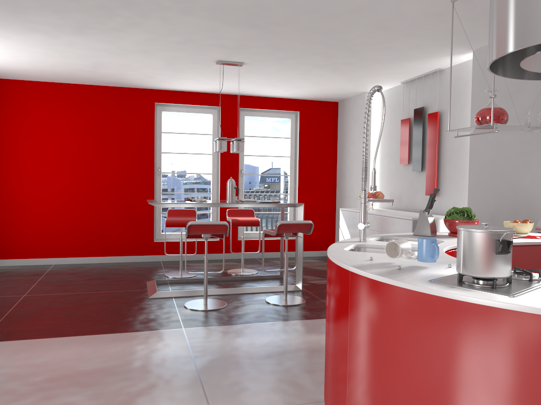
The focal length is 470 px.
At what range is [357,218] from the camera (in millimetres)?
6125

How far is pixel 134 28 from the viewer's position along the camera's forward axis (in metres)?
4.21

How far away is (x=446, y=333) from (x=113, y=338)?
9.24 feet

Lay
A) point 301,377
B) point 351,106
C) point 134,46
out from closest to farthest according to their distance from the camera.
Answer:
point 301,377 < point 134,46 < point 351,106

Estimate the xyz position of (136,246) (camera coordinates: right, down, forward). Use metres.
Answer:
(-2.02, 0.66, 7.05)

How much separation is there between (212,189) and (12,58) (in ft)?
10.6

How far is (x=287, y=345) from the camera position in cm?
354

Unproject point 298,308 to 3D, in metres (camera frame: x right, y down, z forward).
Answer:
(0.28, 1.04, 4.60)

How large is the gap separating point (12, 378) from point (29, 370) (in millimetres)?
125

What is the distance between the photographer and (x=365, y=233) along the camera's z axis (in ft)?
9.29

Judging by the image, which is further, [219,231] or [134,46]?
[134,46]

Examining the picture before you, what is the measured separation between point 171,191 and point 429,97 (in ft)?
13.0

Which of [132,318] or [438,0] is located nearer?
[438,0]

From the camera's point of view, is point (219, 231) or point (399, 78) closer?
point (219, 231)

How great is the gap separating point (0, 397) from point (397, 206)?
515 centimetres

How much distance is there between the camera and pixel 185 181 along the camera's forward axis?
24.0ft

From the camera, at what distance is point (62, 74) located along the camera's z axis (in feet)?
20.0

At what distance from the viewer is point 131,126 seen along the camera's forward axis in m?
6.95

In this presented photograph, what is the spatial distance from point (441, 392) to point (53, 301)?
419cm

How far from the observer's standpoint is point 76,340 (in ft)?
11.7

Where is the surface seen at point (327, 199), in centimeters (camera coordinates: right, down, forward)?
(96, -5, 788)

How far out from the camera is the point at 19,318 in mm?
4120

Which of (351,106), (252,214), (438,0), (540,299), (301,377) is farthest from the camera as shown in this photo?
(351,106)
